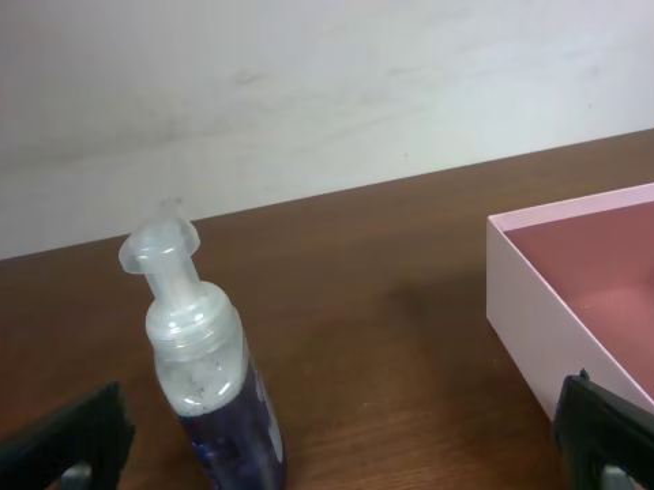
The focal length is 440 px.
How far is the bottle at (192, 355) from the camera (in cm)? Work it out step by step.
True size ≈ 4.2 cm
Edges: (156, 369), (244, 337)
Size in pixels = sqrt((244 - 156)^2 + (369 - 337)^2) = 94 px
Distance from the camera = focal length * true size / size in pixels = 440 * 4.2 / 94 = 19.7 cm
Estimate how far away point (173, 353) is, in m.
0.20
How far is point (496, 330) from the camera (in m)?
0.34
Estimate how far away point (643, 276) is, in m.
0.35
